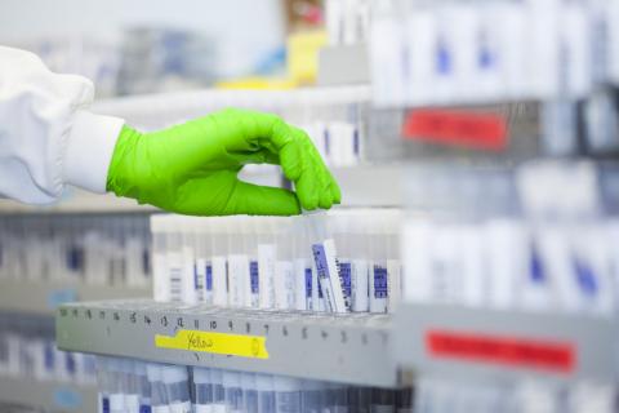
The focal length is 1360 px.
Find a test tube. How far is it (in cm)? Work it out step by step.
Pixel: (266, 262)
Edge pixels: (266, 307), (267, 217)
Apparent size = √((267 − 266)² + (307 − 217)²) = 90 px
True size ≈ 6.8 cm
Distance = focal length × true size ÷ apparent size = 1360 × 6.8 ÷ 90 = 102.8 cm
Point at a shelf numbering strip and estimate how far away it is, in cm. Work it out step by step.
Pixel: (235, 340)
Edge pixels: (57, 324), (390, 352)
Apparent size = √((390 − 57)² + (352 − 324)²) = 334 px
True size ≈ 23.0 cm
Distance = focal length × true size ÷ apparent size = 1360 × 23.0 ÷ 334 = 93.7 cm
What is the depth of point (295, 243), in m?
1.027
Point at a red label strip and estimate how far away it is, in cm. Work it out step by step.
Pixel: (502, 350)
Edge pixels: (426, 342), (575, 359)
Apparent size = √((575 − 426)² + (359 − 342)²) = 150 px
True size ≈ 8.6 cm
Distance = focal length × true size ÷ apparent size = 1360 × 8.6 ÷ 150 = 78.0 cm
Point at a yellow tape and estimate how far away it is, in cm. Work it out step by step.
Pixel: (216, 343)
Edge pixels: (155, 338), (266, 347)
Apparent size = √((266 − 155)² + (347 − 338)²) = 111 px
True size ≈ 7.7 cm
Distance = focal length × true size ÷ apparent size = 1360 × 7.7 ÷ 111 = 94.3 cm
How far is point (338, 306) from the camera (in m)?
0.991
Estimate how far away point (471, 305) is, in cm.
78.5
